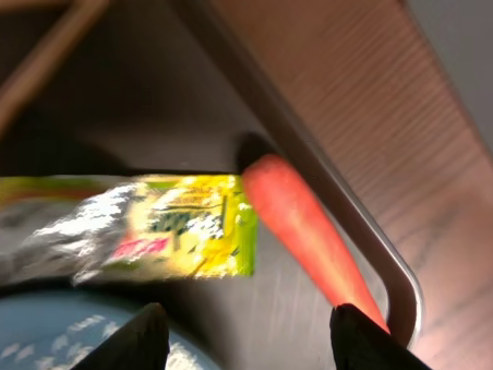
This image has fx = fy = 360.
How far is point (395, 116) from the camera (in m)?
0.200
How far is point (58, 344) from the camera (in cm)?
18.0
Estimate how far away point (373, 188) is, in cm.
20.6
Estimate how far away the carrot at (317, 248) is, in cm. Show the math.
Actual span ≈ 2.5 cm
Endpoints: (300, 262), (338, 233)
Apparent span = √((338 − 300)² + (262 − 233)²) = 48 px
Distance = focal length × actual span / apparent span = 360 × 2.5 / 48 = 18.8 cm
